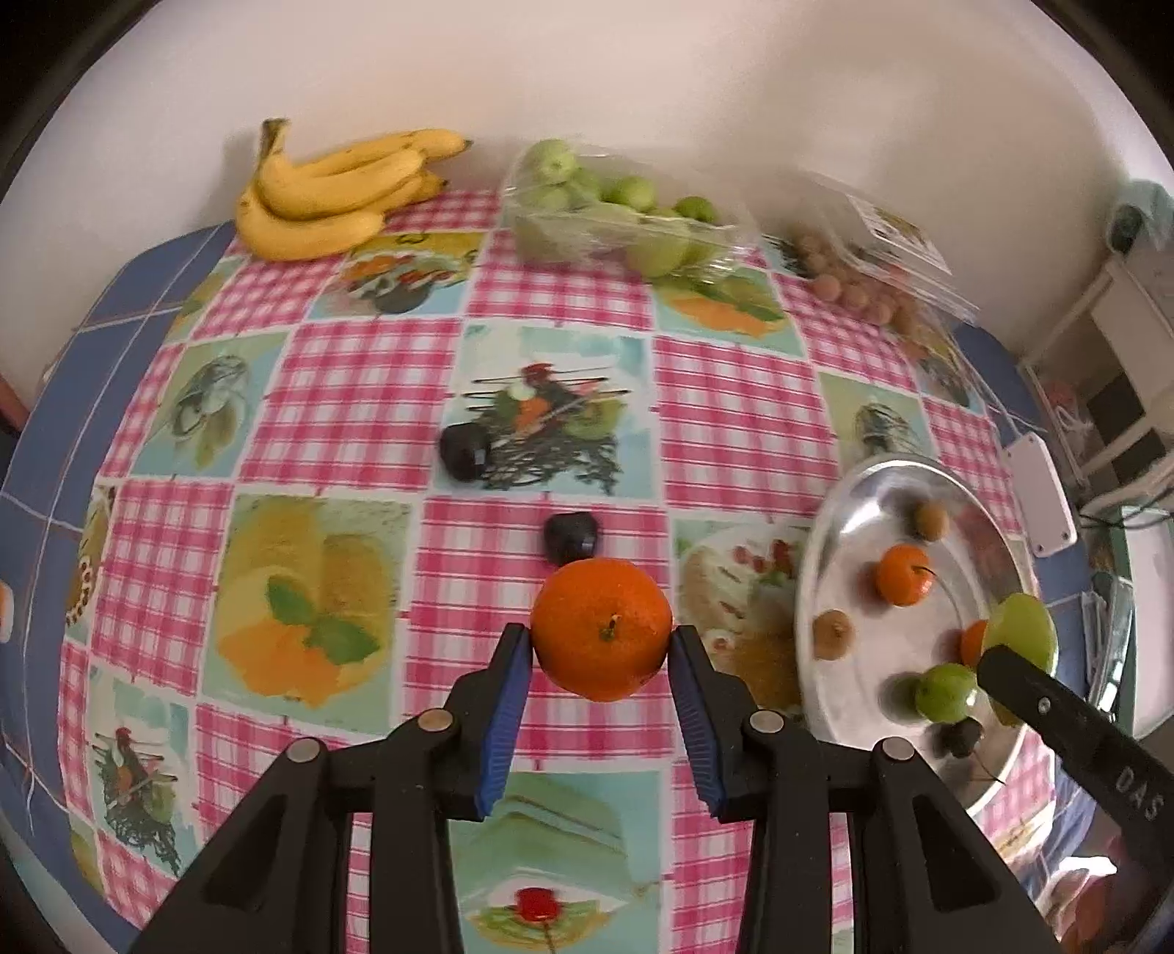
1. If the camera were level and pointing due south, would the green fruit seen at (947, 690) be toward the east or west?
West.
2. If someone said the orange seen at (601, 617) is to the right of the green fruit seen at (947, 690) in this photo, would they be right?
No.
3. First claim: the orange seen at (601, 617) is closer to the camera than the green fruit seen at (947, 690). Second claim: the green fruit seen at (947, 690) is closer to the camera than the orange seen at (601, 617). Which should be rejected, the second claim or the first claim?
The second claim.
